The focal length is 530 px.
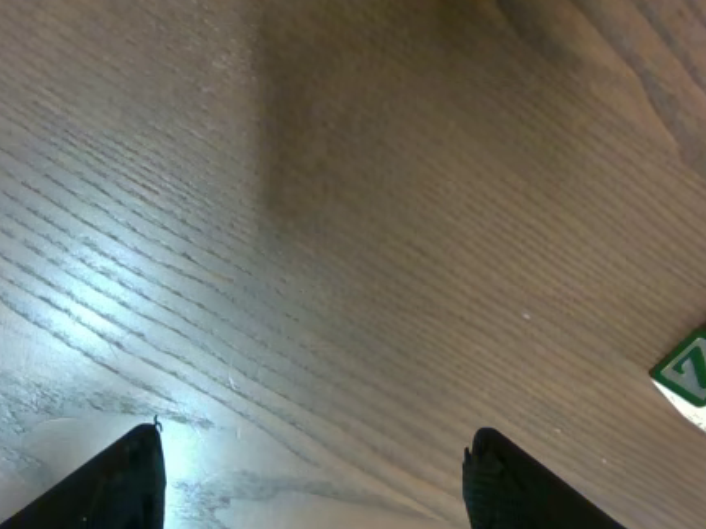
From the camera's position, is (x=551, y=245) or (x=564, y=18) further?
(x=551, y=245)

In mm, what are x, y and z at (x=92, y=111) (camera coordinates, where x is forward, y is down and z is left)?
(167, -50, 85)

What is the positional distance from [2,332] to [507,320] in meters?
0.190

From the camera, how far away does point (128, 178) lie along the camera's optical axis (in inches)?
6.87

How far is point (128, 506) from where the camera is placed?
76 mm

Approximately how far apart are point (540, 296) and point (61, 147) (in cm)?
18.5

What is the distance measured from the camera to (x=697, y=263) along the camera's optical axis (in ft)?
0.749

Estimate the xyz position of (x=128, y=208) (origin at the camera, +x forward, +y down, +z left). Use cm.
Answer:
(17.7, -1.9, 7.7)

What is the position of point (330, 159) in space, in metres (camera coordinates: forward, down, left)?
(0.187, -0.037, 0.008)

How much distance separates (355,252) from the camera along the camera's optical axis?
0.197 meters

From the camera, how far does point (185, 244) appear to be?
184 mm

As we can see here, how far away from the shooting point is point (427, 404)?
221 mm

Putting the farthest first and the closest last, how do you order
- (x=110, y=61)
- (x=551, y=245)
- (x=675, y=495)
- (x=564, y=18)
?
(x=675, y=495)
(x=551, y=245)
(x=564, y=18)
(x=110, y=61)

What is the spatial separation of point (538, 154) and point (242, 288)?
120 mm

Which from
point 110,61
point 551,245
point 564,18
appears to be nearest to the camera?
point 110,61

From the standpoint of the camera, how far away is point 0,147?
0.538ft

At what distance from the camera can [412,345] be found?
212mm

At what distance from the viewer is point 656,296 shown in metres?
0.228

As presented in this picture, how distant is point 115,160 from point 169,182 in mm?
19

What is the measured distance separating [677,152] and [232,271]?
6.94 inches

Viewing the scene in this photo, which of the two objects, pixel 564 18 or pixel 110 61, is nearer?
pixel 110 61

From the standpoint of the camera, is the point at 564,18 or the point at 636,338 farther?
the point at 636,338

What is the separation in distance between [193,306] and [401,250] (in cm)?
7.9
